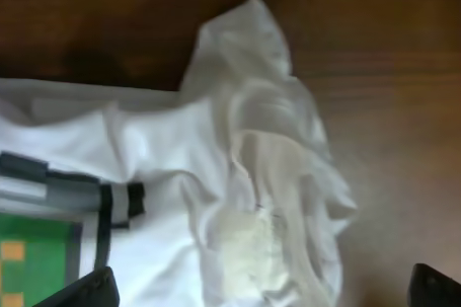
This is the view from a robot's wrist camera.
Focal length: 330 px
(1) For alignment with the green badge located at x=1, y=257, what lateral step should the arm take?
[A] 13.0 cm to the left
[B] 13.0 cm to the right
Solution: [A] 13.0 cm to the left
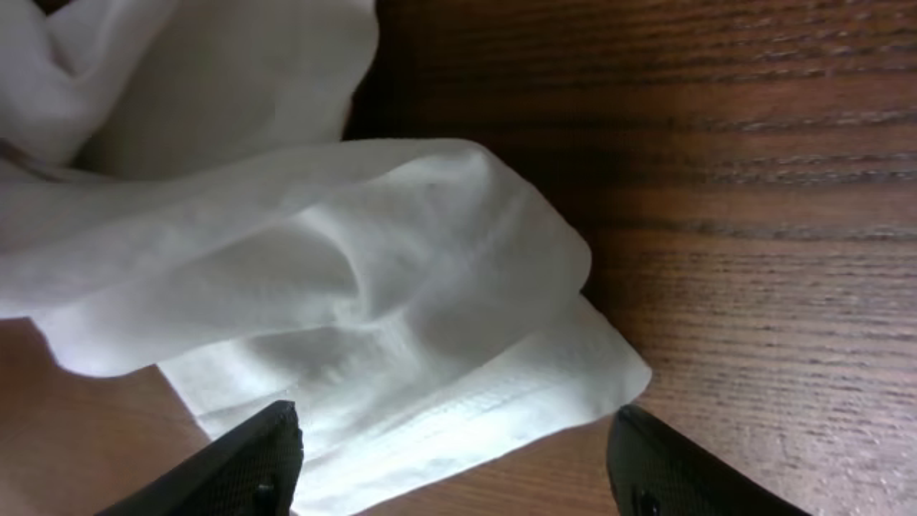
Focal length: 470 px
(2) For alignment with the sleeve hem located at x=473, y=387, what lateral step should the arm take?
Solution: 0.4 cm to the right.
